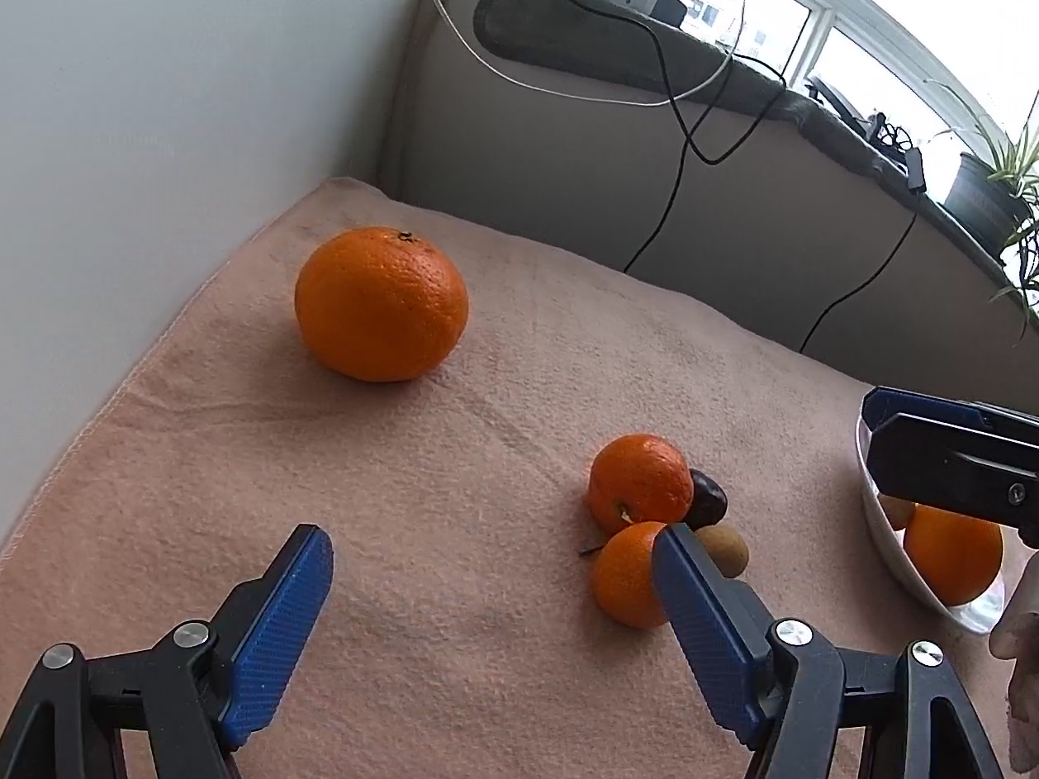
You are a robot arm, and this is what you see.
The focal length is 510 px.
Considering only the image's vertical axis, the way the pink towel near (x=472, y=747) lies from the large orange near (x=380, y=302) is down.
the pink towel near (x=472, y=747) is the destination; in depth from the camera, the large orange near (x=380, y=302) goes closer
